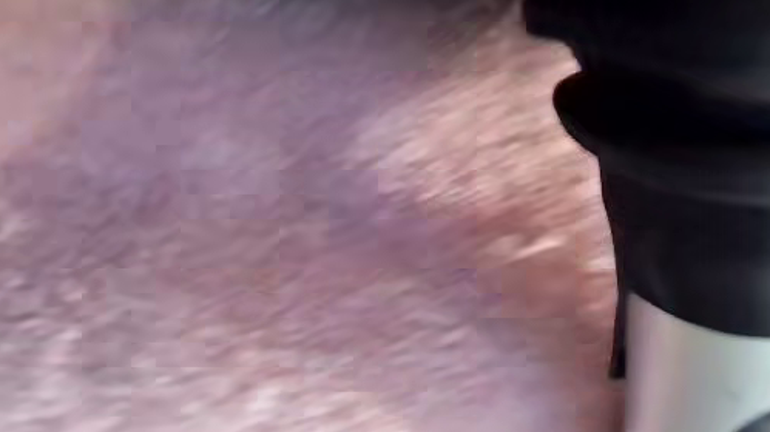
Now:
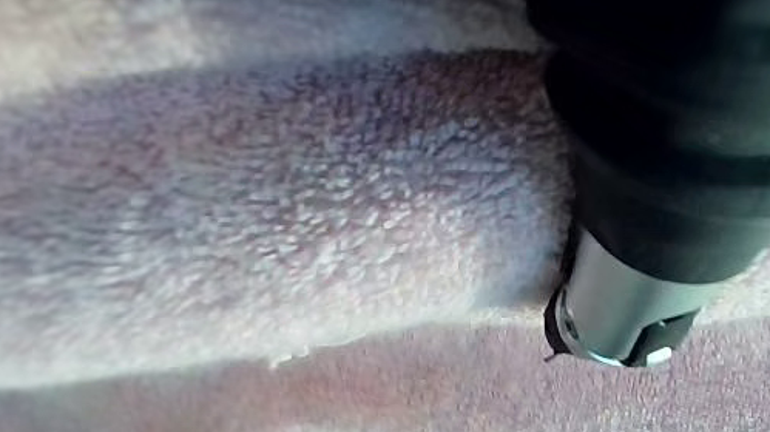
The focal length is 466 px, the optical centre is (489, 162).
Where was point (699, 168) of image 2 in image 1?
moved
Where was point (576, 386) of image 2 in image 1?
out of view
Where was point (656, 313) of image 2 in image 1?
moved
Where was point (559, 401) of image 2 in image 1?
out of view
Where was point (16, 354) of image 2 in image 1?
out of view
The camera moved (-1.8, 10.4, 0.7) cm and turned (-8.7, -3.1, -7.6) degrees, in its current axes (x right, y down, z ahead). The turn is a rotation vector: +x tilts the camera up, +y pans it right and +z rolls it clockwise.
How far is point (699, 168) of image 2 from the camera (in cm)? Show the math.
Same point in image 1: it moved, so can't triangulate
Depth ~ 7.9 cm
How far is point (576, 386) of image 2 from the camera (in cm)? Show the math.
Same point in image 1: out of view, so can't triangulate
Depth ~ 12.7 cm
